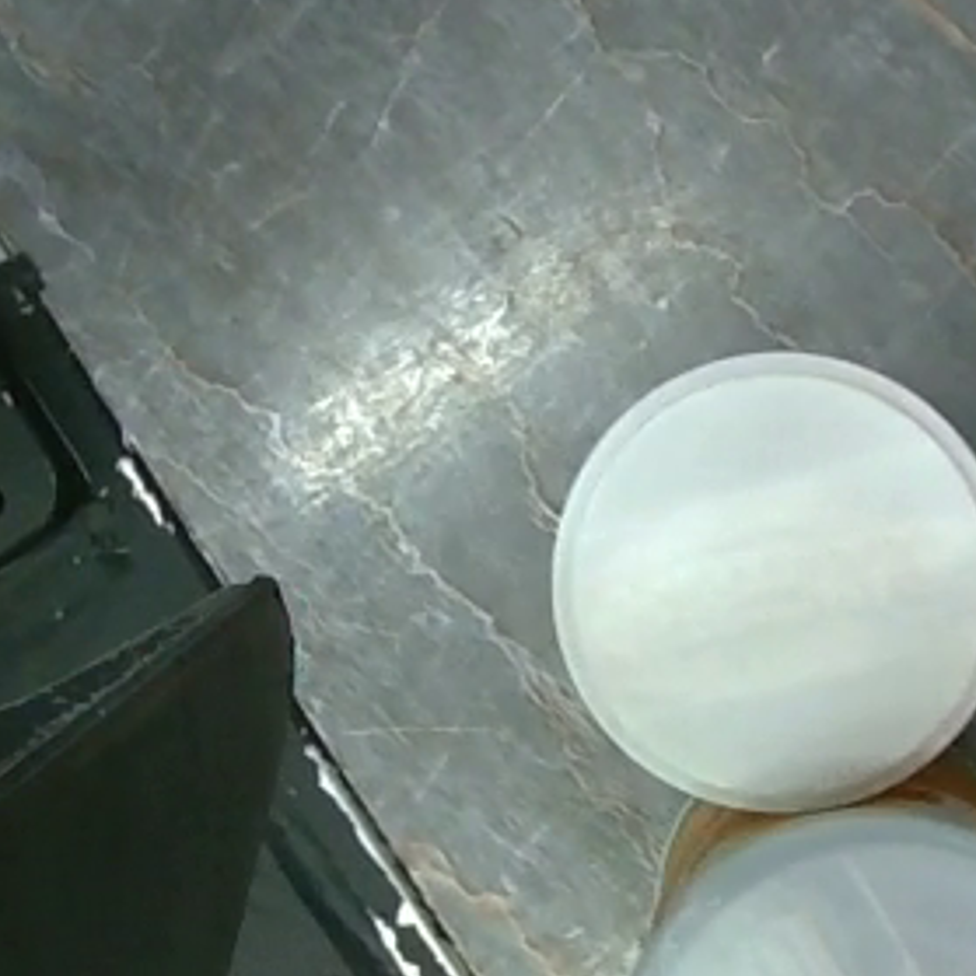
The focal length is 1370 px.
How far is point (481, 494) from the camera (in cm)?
27.1
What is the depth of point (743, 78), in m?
0.27
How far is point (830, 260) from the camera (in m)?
0.27
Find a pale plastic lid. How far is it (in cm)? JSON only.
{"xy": [781, 557], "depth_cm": 19.3}
